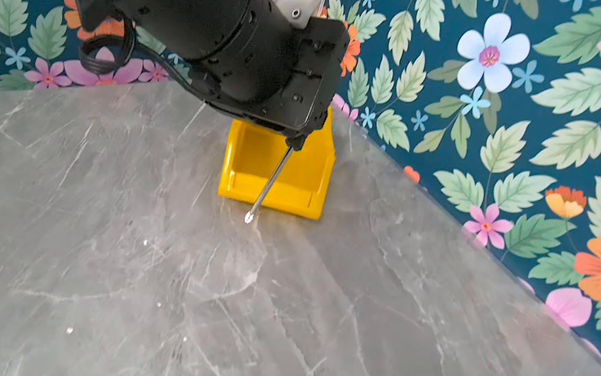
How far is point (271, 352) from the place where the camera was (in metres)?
0.324

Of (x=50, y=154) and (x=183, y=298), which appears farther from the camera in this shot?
(x=50, y=154)

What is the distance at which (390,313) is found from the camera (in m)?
0.396

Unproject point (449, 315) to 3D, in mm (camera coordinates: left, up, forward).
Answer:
(-155, -129, 418)

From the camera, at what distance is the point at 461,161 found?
21.71 inches

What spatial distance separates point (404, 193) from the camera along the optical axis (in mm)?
553

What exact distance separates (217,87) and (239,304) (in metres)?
0.216

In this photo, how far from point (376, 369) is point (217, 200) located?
0.237 m

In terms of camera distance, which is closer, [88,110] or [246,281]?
[246,281]

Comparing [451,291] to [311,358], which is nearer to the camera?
[311,358]

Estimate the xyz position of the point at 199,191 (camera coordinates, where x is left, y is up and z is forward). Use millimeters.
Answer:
(124, -4, 439)

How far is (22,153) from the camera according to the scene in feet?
1.304

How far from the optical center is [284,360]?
322 mm

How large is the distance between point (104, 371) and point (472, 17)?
0.555m

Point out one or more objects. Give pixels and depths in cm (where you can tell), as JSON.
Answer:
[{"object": "bin", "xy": [296, 201], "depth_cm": 42.0}, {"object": "thin silver shaft", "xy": [268, 187]}]

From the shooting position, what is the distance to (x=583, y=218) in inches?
18.01

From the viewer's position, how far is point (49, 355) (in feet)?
0.860

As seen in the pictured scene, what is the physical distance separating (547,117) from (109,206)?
50.3cm
